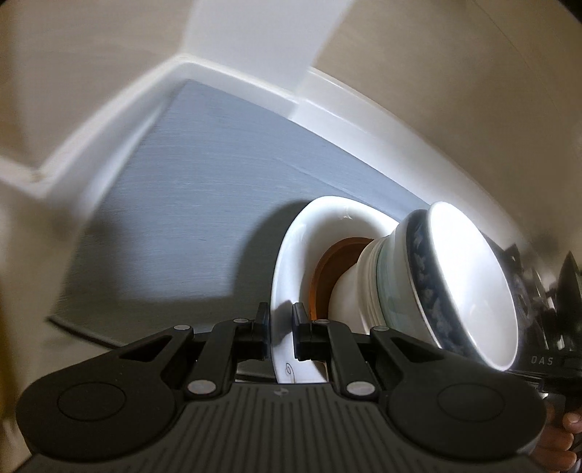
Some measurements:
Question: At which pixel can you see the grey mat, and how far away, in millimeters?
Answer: 182,218, 182 millimeters

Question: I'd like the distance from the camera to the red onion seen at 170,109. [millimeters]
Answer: No red onion in view.

